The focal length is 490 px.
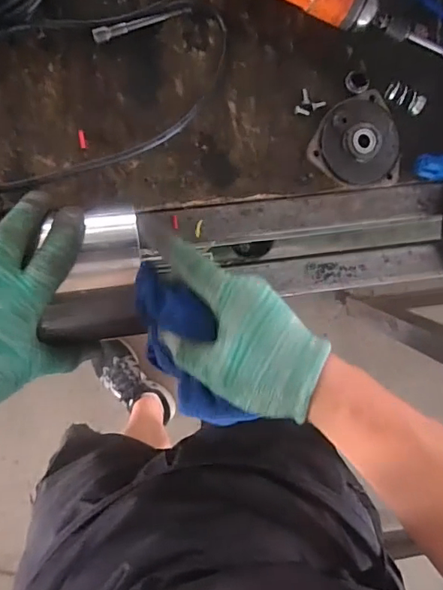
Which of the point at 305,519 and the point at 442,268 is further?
the point at 442,268

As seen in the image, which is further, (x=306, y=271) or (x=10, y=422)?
(x=10, y=422)

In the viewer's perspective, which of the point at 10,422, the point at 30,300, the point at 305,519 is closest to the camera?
the point at 30,300

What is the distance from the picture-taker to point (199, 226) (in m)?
0.49

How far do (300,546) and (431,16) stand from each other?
1.706ft

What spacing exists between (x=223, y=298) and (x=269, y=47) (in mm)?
291

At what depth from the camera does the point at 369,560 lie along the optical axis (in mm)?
445

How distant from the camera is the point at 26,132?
45.8cm

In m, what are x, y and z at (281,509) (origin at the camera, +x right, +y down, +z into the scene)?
(0.053, 0.189, 0.448)

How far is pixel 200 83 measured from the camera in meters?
0.47

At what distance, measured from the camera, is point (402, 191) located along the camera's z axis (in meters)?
0.51

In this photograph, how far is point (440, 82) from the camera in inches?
19.44

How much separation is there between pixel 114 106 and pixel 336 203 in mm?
243

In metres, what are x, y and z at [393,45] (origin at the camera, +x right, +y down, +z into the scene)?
(0.174, -0.252, 0.480)

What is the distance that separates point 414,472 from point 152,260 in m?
0.23

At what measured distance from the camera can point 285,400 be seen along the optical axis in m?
0.33

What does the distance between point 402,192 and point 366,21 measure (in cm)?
17.3

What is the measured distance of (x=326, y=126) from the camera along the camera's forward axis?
48.1 cm

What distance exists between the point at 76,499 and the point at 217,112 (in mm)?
450

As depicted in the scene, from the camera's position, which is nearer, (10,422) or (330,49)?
(330,49)

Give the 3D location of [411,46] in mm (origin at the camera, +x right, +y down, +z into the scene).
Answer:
(191, -250, 478)

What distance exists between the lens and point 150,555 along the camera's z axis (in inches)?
14.03

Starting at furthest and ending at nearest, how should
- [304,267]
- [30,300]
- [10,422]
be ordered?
[10,422] > [304,267] > [30,300]
